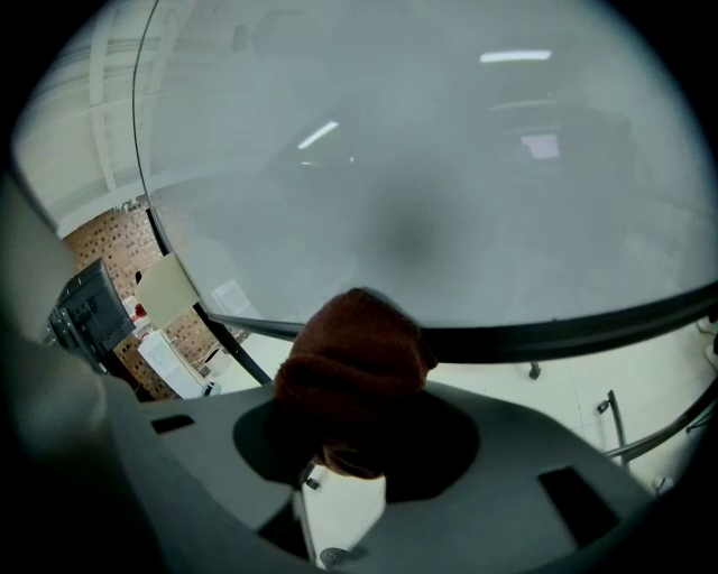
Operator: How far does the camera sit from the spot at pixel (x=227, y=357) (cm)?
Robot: 175.7 cm.
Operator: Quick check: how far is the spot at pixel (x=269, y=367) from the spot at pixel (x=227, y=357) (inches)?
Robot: 32.0 in.
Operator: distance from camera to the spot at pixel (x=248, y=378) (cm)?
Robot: 148.5 cm.
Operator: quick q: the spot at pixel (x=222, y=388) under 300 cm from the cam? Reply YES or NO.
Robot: YES.
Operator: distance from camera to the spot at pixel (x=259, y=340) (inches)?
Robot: 79.6 in.
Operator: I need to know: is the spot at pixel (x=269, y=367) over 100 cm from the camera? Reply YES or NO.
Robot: YES.
